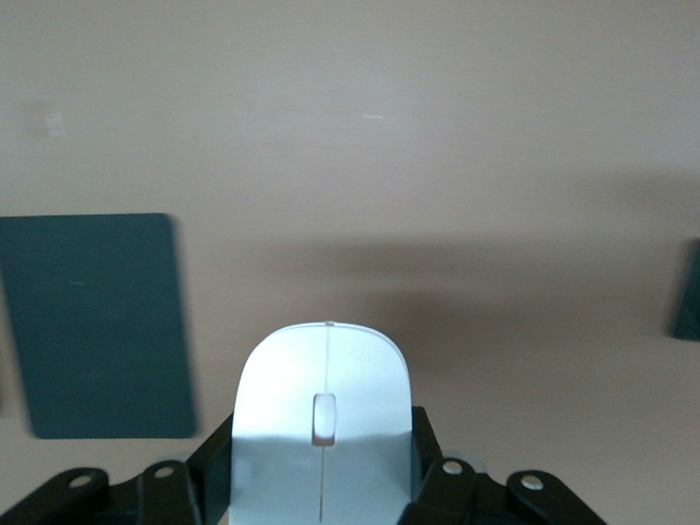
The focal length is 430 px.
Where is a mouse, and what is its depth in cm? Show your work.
Pixel: (322, 426)
Endpoints: (232, 423), (411, 423)
Apparent size = 411 - 232 = 179 px
Real size ~ 5.9 cm
Distance = focal length * real size / apparent size = 430 * 5.9 / 179 = 14.2 cm
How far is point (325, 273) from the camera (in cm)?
35.5
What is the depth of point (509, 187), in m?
0.34
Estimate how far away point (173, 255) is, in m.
0.35
